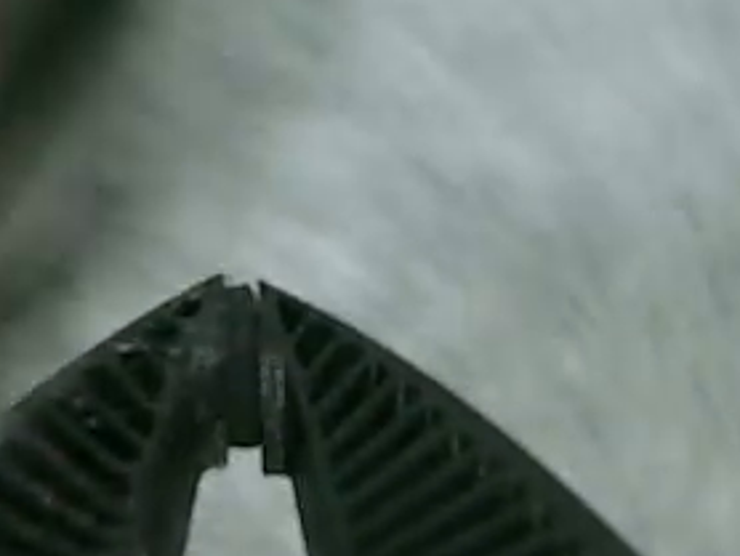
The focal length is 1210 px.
depth of the spot at pixel (x=525, y=155)
~21.9 centimeters
Report the depth value at the spot at pixel (x=421, y=134).
~21.3 centimeters
Distance of the spot at pixel (x=110, y=251) from the lens?
~20.6 centimeters
is the spot at pixel (x=557, y=429) closer than 40 centimeters to the camera
(yes/no)
Yes
Compute the norm of the vector from the spot at pixel (x=421, y=134) to the spot at pixel (x=525, y=155).
~2.0 centimeters
How far is the spot at pixel (x=326, y=182) located from the spot at pixel (x=557, y=429)?
~6.9 centimeters
